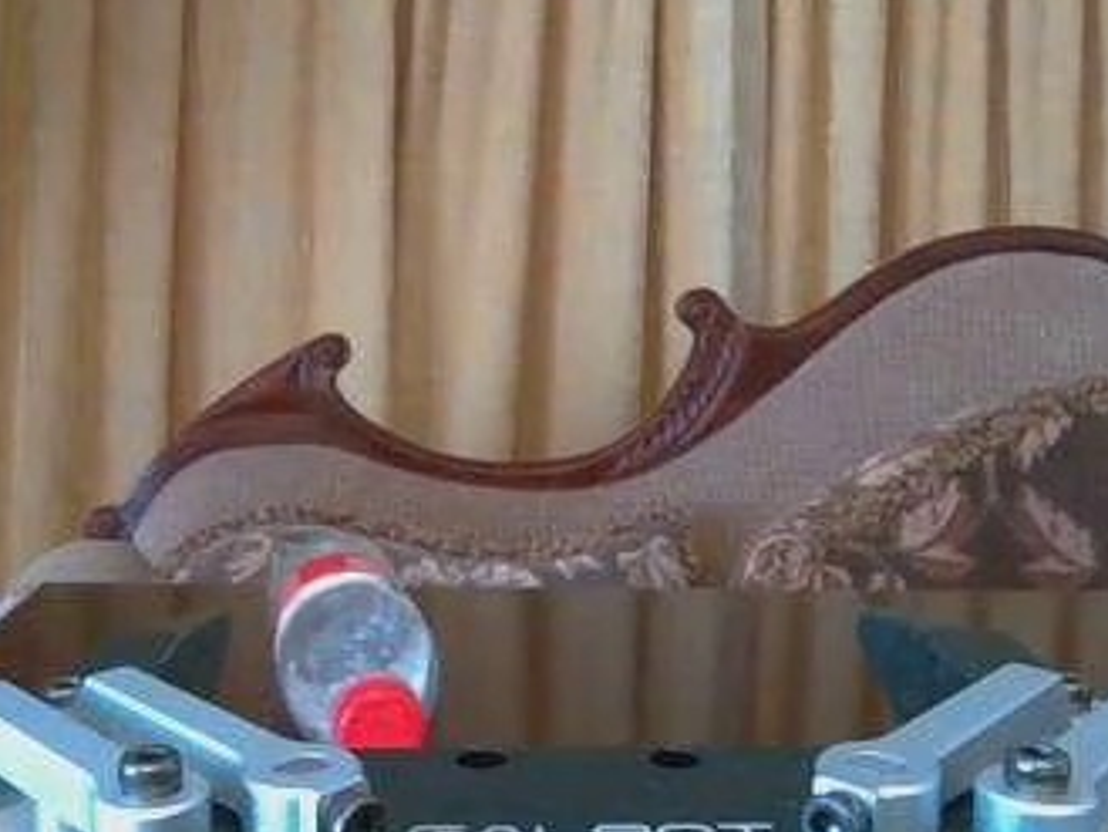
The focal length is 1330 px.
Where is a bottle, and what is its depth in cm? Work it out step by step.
Location: (351, 638)
Edge pixels: (274, 640), (432, 640)
Apparent size = 432 - 274 = 158 px
Physical size ≈ 6.4 cm
Distance from the camera = focal length × physical size / apparent size = 1330 × 6.4 / 158 = 53.9 cm
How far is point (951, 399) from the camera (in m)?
1.91
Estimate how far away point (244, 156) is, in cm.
245.8
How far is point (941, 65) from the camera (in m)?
2.56
